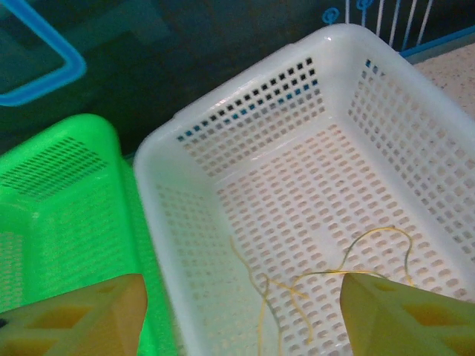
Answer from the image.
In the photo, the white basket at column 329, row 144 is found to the right of the gripper.
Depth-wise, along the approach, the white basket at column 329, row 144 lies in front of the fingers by 26.3 centimeters.
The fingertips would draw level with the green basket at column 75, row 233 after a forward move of 27.2 centimeters.
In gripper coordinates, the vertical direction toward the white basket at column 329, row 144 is down.
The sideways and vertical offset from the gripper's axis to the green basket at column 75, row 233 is 23.9 centimeters left and 18.1 centimeters down.
